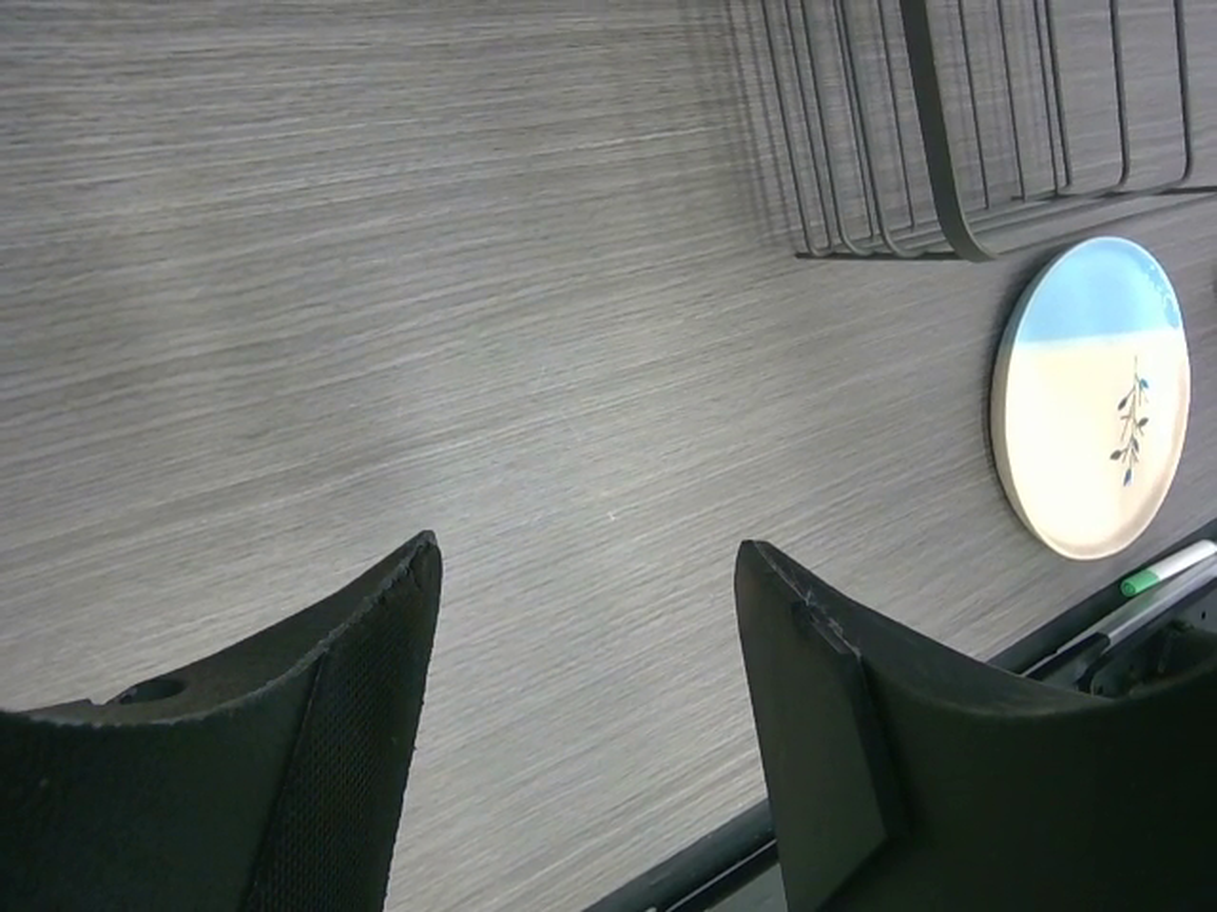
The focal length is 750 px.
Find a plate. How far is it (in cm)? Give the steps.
Location: (1092, 379)
Opposite edges: (1090, 240), (1090, 557)
Apparent size = 557 - 240 = 317 px
Physical size ≈ 20.5 cm
Distance = focal length · physical size / apparent size = 750 · 20.5 / 317 = 48.5 cm
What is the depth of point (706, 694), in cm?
36.2
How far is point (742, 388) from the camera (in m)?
0.358
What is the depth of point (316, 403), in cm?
26.9
